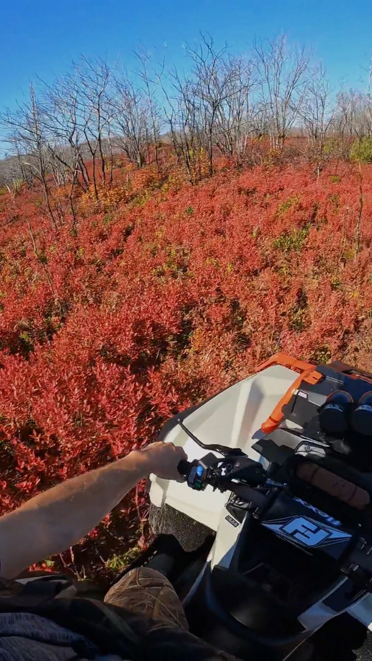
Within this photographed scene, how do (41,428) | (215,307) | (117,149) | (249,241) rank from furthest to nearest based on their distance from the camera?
(117,149) → (249,241) → (215,307) → (41,428)

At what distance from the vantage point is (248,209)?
1060cm

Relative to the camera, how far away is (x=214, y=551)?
1581 mm

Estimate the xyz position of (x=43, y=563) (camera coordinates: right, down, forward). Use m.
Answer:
(-0.89, 1.46, 2.56)

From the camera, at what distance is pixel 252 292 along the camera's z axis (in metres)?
6.06

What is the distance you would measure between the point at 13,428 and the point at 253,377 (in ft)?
7.18

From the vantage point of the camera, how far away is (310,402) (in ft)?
6.84

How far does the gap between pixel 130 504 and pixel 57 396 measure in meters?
1.10

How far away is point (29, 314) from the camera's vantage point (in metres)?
6.21

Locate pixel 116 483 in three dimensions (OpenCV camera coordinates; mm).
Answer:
(-203, 445, 1194)

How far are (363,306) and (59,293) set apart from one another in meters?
4.86

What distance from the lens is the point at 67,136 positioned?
1817cm

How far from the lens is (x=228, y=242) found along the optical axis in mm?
8000

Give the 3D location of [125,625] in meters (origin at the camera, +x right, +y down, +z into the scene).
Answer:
(-0.13, 0.66, 0.91)

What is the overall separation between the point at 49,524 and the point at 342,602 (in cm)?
100

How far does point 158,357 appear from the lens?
4.98 metres

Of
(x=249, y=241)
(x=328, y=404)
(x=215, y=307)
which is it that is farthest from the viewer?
(x=249, y=241)

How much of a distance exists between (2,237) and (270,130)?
21.2 meters

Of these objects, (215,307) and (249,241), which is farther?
(249,241)

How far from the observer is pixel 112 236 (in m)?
10.5

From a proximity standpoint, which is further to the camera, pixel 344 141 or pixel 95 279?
pixel 344 141

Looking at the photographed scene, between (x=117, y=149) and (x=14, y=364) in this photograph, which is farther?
(x=117, y=149)

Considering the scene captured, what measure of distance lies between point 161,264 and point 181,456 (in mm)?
6929
